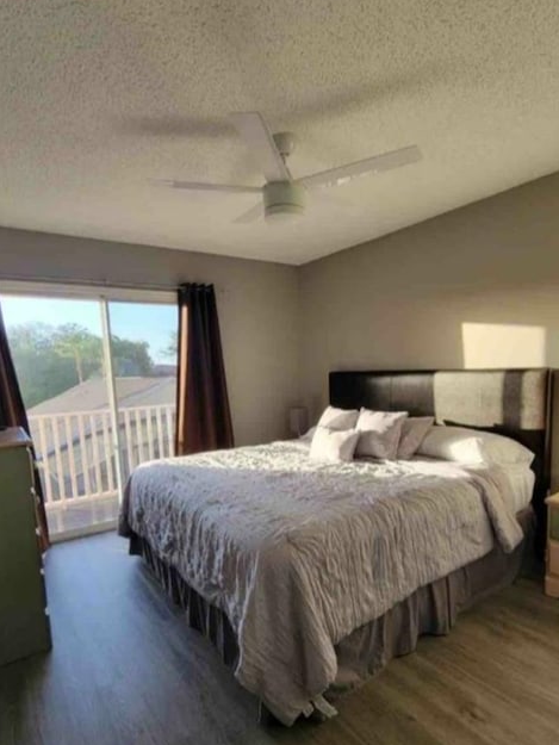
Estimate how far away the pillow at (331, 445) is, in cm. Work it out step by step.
Opposite edges: (310, 445), (356, 445)
Real size ≈ 34.3 cm
Size in pixels = 356 − 310 = 46 px
Focal length ≈ 450 px
Depth = focal length × real size / size in pixels = 450 × 34.3 / 46 = 335.5 cm
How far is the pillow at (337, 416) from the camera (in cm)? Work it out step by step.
Opposite edges: (320, 416), (357, 421)
Real size ≈ 31.3 cm
Size in pixels = √((357 − 320)² + (421 − 416)²) = 37 px
Depth = focal length × real size / size in pixels = 450 × 31.3 / 37 = 380.7 cm
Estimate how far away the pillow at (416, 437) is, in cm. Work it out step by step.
Opposite edges: (428, 416), (400, 460)
Real size ≈ 38.8 cm
Size in pixels = √((428 − 400)² + (460 − 416)²) = 52 px
Depth = focal length × real size / size in pixels = 450 × 38.8 / 52 = 335.8 cm
